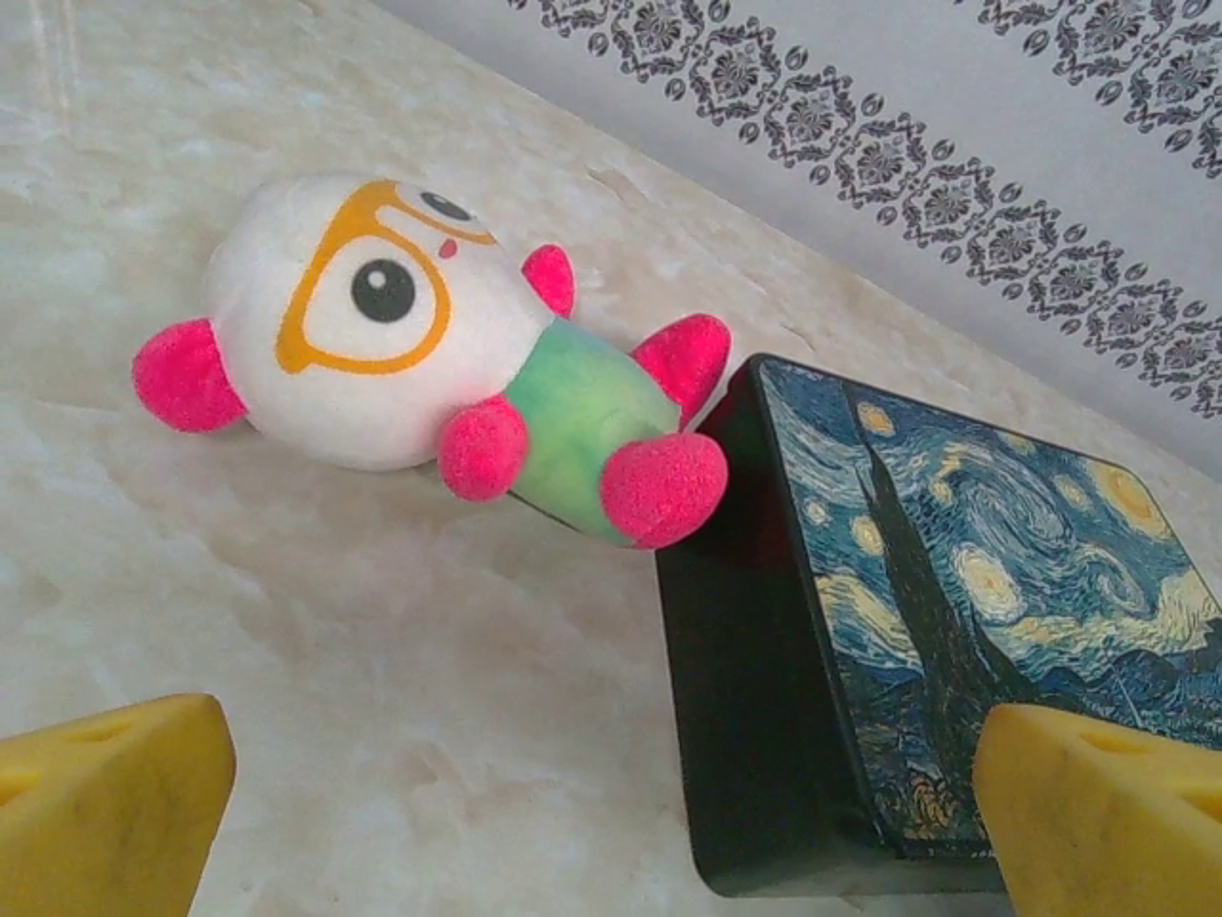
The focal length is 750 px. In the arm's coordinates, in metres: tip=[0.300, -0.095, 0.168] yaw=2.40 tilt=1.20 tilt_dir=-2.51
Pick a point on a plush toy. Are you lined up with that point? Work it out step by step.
Plush toy: at (375, 335)
Going straight down, the gripper lands: below the image
Error right in the image ≈ -0.037 m
Error up in the image ≈ 0.147 m
Image right, in the arm's axes = (cos(yaw), sin(yaw)) = (cos(2.40), sin(2.40)) = (-0.737, 0.675)
Image up, in the arm's axes = (-sin(yaw), cos(yaw)) = (-0.675, -0.737)
Move = error right * image right + error up * image up = -0.037 * (-0.737, 0.675) + 0.147 * (-0.675, -0.737) = (-0.072, -0.133) m
Goal = tip + move = (0.300, -0.095) + (-0.072, -0.133) = (0.228, -0.228) m
Distance to move = sqrt((-0.072)^2 + (-0.133)^2) = 0.151 m
Lined up (within 0.02 m)? 0.151 >= 0.02, so no
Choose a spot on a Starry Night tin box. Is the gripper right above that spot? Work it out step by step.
Starry Night tin box: at (905, 568)
Going straight down, the gripper lands: below the image
Error right in the image ≈ 0.148 m
Error up in the image ≈ 0.104 m
Image right, in the arm's axes = (cos(yaw), sin(yaw)) = (cos(2.40), sin(2.40)) = (-0.737, 0.675)
Image up, in the arm's axes = (-sin(yaw), cos(yaw)) = (-0.675, -0.737)
Move = error right * image right + error up * image up = 0.148 * (-0.737, 0.675) + 0.104 * (-0.675, -0.737) = (-0.179, 0.023) m
Goal = tip + move = (0.300, -0.095) + (-0.179, 0.023) = (0.121, -0.072) m
Distance to move = sqrt((-0.179)^2 + 0.023^2) = 0.180 m
Lined up (within 0.02 m)? 0.180 >= 0.02, so no
